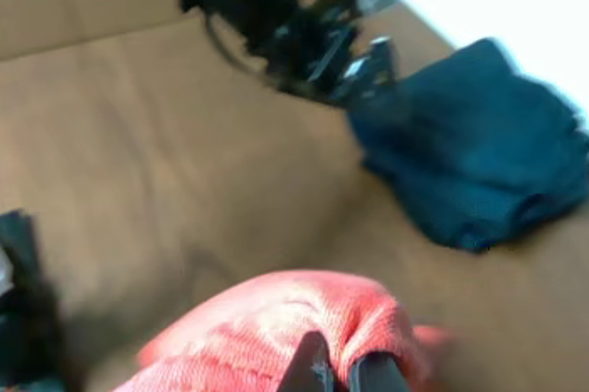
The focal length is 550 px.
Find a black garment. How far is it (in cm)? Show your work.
Location: (478, 147)
Edge pixels: (399, 199), (558, 99)
Span in the image = √((558 − 399)² + (199 − 99)²) = 188 px
True span ≈ 24.3 cm
Depth = focal length × true span ÷ span in the image = 550 × 24.3 ÷ 188 = 71.1 cm
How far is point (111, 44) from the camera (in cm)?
92.7
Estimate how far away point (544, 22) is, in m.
0.802
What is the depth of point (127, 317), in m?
0.598
